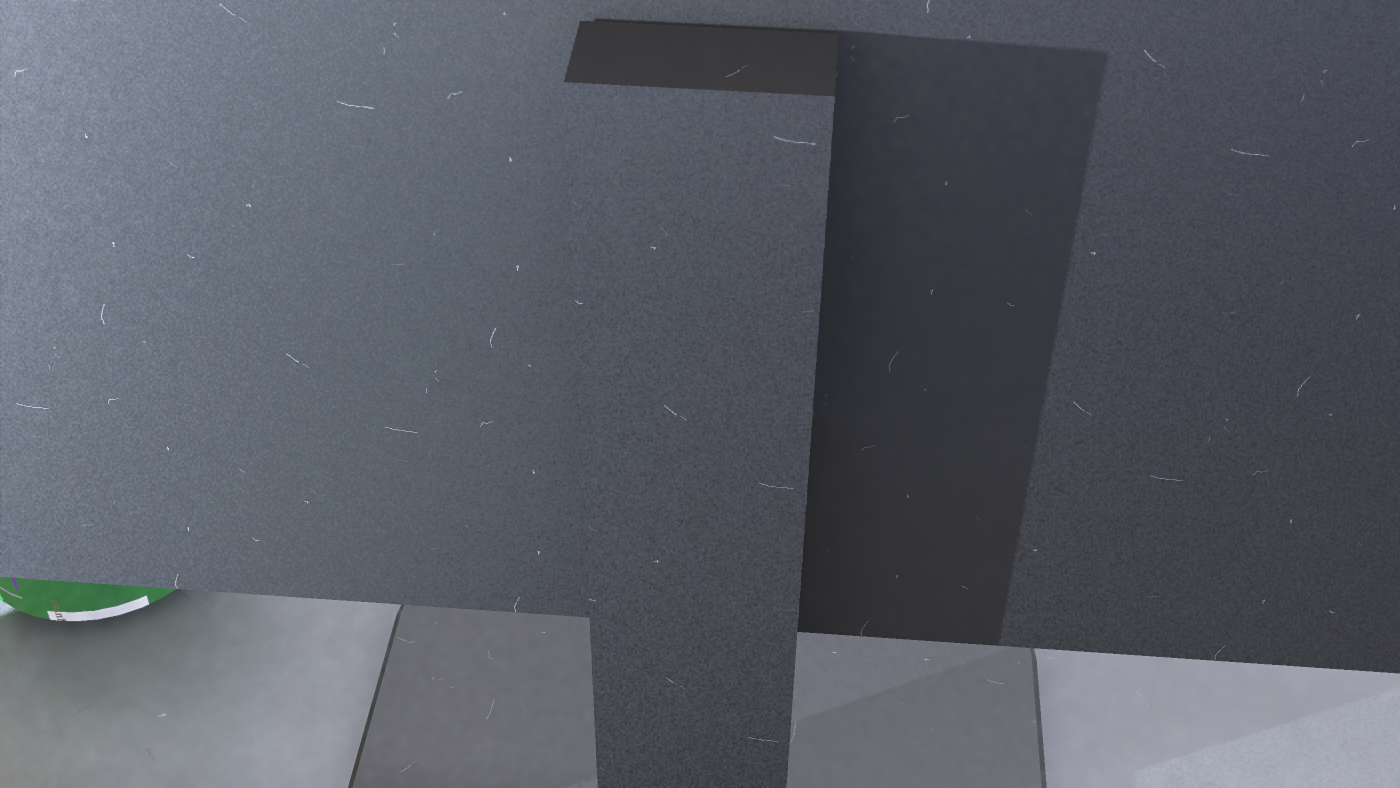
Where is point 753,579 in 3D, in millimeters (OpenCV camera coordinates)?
(14, 47, 450)

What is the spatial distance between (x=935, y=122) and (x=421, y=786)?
284 millimetres

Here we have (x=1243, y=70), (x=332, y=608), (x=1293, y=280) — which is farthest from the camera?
(x=332, y=608)

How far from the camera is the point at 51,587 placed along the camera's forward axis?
597 mm

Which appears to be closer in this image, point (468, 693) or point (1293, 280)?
point (1293, 280)

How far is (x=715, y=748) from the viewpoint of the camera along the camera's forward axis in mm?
498

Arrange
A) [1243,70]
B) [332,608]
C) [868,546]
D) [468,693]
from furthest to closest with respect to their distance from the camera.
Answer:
[332,608] > [468,693] > [868,546] > [1243,70]

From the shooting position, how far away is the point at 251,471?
1.565ft

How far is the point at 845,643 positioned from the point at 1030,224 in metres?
0.23

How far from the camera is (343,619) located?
0.62m

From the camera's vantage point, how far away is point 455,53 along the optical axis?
0.39m

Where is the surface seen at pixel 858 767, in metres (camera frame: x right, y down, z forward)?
(0.050, 0.119, 0.560)

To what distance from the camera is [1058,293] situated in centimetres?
41.5

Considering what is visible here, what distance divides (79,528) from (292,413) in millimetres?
85

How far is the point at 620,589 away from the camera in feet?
1.50

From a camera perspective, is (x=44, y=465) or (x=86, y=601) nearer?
(x=44, y=465)

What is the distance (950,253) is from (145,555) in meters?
0.25

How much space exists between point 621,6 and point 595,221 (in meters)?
0.05

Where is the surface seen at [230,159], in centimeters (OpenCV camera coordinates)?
(-10.9, -5.5, 40.9)

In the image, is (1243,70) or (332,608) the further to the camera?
(332,608)

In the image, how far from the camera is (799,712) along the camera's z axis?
57.6 cm

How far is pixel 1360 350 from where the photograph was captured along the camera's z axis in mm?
419

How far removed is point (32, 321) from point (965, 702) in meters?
0.31
